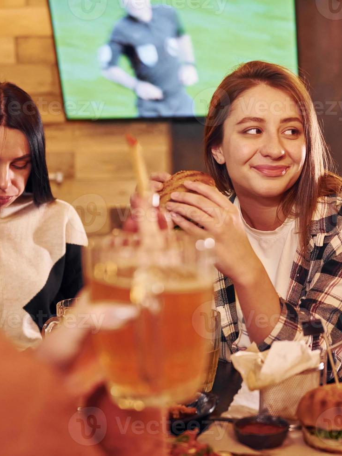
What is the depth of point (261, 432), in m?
0.92
